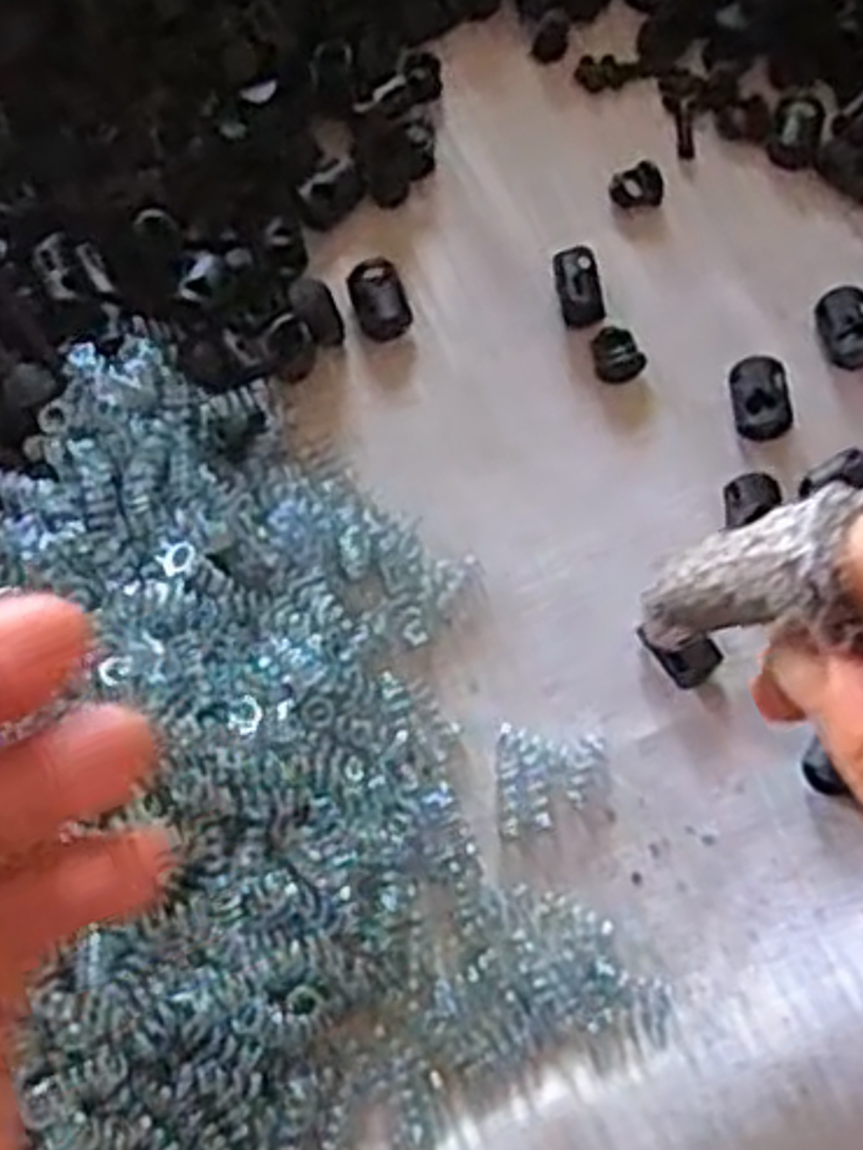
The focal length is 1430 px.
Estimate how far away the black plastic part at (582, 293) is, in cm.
38.1
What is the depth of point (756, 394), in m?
0.365
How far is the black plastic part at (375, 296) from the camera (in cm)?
37.8
